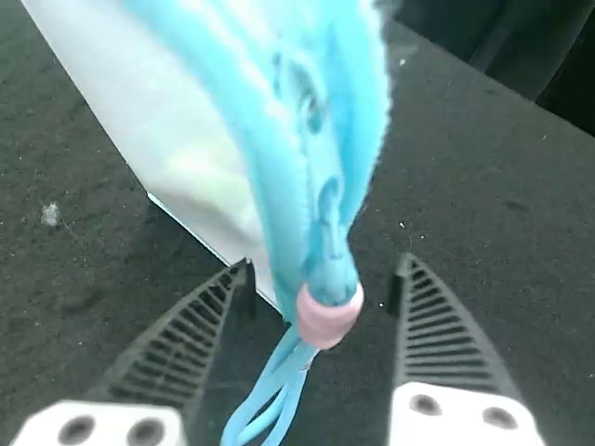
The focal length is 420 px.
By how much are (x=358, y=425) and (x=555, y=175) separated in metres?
0.248

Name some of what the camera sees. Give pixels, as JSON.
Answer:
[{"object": "pink bead", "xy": [330, 315]}, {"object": "translucent blue-zippered pouch", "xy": [168, 139]}]

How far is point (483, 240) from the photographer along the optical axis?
283mm

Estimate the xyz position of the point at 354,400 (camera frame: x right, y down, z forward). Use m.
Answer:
(0.031, 0.093, 0.214)

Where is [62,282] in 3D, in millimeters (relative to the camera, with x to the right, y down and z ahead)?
(-123, 35, 228)

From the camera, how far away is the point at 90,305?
8.76 inches

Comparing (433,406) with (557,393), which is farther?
(557,393)

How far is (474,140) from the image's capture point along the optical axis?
1.113ft

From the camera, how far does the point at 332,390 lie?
0.215 m

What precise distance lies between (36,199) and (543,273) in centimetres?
32.0

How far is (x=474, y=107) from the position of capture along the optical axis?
1.193 ft

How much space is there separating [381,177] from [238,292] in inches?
8.12

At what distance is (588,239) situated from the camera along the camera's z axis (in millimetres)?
295

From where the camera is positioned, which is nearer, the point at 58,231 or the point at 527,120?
the point at 58,231

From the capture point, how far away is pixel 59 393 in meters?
0.196

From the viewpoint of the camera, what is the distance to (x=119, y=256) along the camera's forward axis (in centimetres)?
24.0

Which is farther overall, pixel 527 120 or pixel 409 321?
pixel 527 120

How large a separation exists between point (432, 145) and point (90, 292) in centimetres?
25.8
